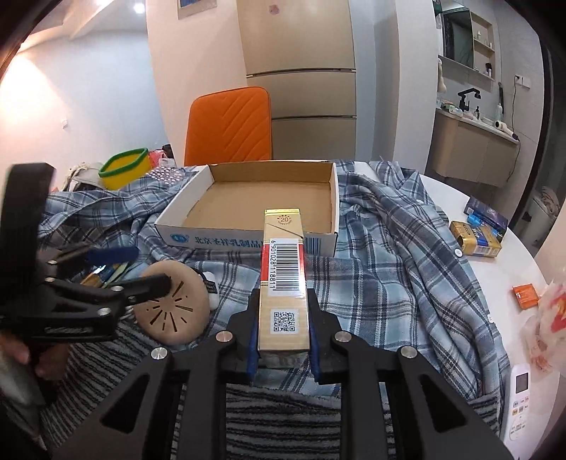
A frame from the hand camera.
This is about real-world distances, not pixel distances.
Going straight from the spot at pixel (307,421) to the spot at pixel (431,141) covers 149.6 centimeters.
The distance between the lens and the spot at pixel (431,141) is 103.0 centimeters.
From the viewpoint of this photo, the spot at pixel (249,52) is 72.5 centimeters away.
The distance from the camera to the spot at pixel (374,174) exceeds that to the spot at pixel (403,187) by 7.9 centimeters.
